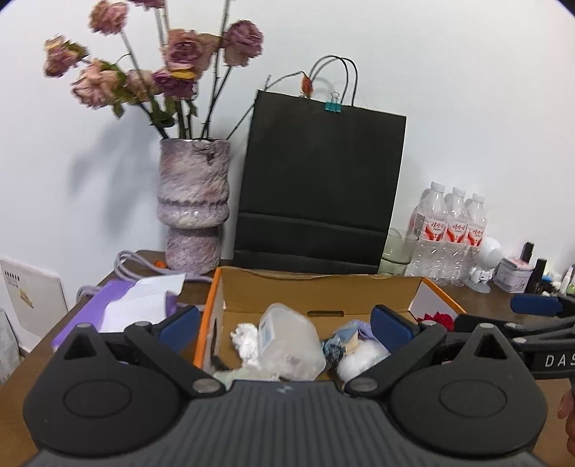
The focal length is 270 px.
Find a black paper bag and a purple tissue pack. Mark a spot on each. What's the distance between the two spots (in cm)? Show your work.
Black paper bag: pixel (322, 172), depth ≈ 41.7 cm
Purple tissue pack: pixel (90, 313), depth ≈ 21.2 cm
Difference across the image ≈ 31.5 cm
Depth difference = 41.7 − 21.2 = 20.5 cm
Distance = √(difference across the image² + depth difference²) = √(31.5² + 20.5²) = 37.6 cm
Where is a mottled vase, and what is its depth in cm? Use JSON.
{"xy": [194, 188], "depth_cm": 40.5}
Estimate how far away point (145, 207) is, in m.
0.539
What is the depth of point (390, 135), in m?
0.387
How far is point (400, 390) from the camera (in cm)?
5.4
